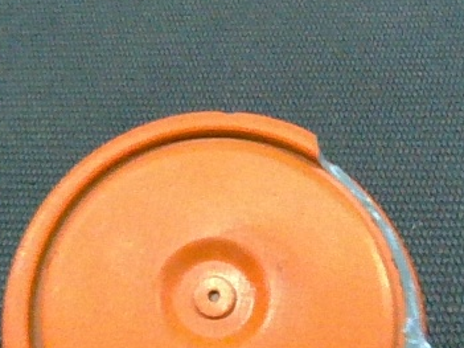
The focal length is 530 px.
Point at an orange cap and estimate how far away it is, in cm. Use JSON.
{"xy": [213, 318], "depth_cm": 6.7}
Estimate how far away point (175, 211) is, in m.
0.07
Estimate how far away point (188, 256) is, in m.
0.07
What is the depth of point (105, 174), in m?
0.07
